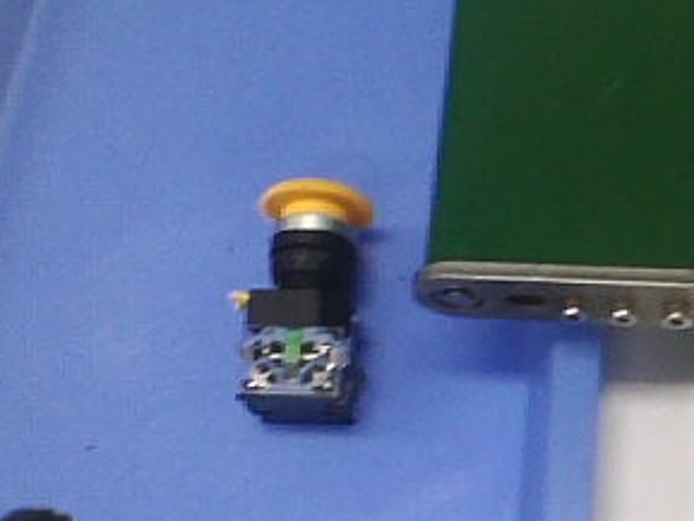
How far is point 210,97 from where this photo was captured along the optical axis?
0.47 meters

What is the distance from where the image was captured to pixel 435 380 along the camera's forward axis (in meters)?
0.39

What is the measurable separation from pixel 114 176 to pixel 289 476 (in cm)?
14.5

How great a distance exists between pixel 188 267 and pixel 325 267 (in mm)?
66

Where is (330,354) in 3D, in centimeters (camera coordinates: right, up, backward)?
(-0.5, -3.0, -37.2)

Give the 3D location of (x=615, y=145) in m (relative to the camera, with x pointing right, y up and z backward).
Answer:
(0.079, 0.034, -0.342)

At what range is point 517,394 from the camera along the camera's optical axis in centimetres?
38.1

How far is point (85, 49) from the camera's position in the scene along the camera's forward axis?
49.5cm

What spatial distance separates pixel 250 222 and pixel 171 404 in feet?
0.24

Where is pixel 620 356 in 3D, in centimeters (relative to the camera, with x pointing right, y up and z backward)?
(9.0, -3.2, -38.1)

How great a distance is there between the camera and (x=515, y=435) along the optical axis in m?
0.37

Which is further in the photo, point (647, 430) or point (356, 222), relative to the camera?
point (356, 222)

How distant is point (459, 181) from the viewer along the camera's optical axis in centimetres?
34.9

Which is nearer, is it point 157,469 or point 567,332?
point 567,332

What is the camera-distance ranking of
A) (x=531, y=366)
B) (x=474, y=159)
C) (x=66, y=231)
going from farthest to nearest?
1. (x=66, y=231)
2. (x=531, y=366)
3. (x=474, y=159)

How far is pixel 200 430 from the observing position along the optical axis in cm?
39.9

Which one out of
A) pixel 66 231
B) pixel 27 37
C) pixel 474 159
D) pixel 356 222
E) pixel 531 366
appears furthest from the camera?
pixel 27 37

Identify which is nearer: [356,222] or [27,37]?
[356,222]

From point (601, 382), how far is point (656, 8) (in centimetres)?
11.8

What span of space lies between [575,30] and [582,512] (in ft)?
0.49

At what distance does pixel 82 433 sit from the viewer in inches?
16.10

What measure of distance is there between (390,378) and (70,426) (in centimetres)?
11.1

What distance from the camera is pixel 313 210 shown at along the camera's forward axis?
1.297 ft
